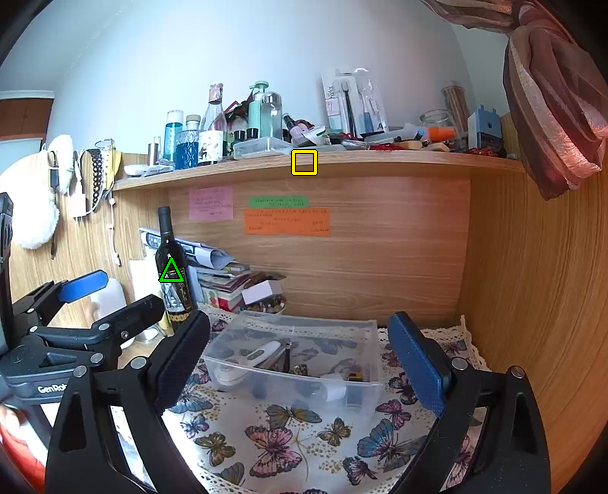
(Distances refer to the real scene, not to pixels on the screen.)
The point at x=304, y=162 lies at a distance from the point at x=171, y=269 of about 32.9 cm.
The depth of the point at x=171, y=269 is 41.6 cm.
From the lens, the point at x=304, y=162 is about 27.2 cm away.
